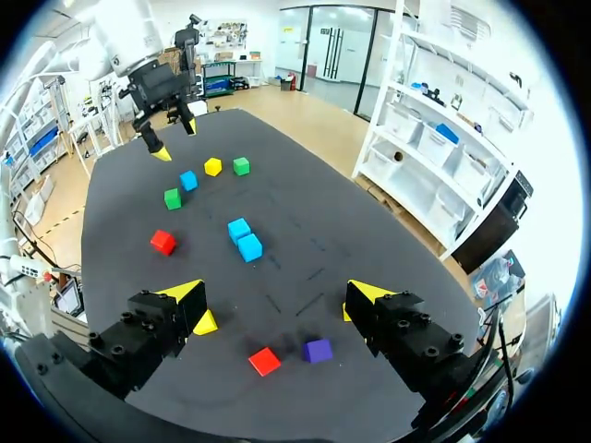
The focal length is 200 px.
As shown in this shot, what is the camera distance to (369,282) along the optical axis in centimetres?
30.5

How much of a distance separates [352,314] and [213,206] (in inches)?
13.86

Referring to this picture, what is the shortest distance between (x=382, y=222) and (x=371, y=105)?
323.0 cm

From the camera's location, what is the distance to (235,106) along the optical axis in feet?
8.635

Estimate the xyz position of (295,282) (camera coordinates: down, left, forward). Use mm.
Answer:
(108, -19, 298)

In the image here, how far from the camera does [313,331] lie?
0.246 meters

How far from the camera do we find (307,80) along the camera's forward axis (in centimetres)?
329.9

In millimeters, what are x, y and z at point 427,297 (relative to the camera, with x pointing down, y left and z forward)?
(163, -285, 283)

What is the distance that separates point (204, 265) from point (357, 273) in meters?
0.263

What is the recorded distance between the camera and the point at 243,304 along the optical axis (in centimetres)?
26.6

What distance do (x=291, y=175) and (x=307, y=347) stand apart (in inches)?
14.90

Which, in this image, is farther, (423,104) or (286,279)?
(423,104)

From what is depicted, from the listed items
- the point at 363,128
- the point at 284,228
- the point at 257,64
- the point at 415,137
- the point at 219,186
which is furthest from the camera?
the point at 257,64

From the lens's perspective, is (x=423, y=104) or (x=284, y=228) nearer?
(x=284, y=228)

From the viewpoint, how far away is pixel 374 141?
4.795 ft

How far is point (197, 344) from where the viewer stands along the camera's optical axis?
0.699 ft

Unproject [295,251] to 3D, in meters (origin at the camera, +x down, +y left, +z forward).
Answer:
(0.063, -0.022, 0.336)

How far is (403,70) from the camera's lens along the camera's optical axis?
111.7cm

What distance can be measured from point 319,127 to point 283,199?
2303 millimetres

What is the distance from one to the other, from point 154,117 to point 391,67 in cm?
346.5

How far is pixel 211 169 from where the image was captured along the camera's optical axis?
43.8cm

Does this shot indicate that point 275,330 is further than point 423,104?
No

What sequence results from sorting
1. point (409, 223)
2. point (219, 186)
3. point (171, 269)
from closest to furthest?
point (171, 269) → point (219, 186) → point (409, 223)
